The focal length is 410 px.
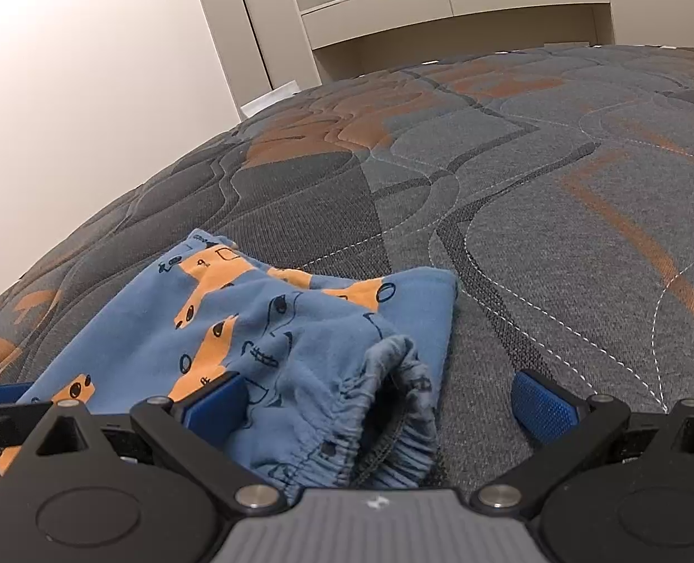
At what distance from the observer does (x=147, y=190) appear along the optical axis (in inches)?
30.22

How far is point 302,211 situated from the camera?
0.376 metres

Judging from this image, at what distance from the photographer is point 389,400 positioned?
0.406ft

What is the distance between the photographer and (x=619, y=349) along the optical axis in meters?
0.149

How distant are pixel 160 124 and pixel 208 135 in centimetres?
31.8

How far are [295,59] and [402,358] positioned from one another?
2077 mm

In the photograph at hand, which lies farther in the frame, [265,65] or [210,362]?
[265,65]

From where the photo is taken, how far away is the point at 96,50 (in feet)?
4.452

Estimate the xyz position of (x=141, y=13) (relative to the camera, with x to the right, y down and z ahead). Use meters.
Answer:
(-1.024, -1.274, 1.500)

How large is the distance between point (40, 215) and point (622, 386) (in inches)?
69.65

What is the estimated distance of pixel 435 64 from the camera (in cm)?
110.5

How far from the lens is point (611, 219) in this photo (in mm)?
225

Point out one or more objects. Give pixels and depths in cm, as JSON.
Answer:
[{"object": "gathered elastic waistband", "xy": [397, 425], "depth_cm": 12.0}, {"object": "quilted mattress", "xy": [625, 236], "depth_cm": 20.8}]

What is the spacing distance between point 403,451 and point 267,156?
59.0 cm

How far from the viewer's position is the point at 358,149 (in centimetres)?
50.8

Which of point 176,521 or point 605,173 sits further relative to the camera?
point 605,173

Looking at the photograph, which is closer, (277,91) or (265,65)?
(277,91)

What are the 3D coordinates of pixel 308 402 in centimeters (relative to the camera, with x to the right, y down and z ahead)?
(-1.2, 3.8, 12.5)
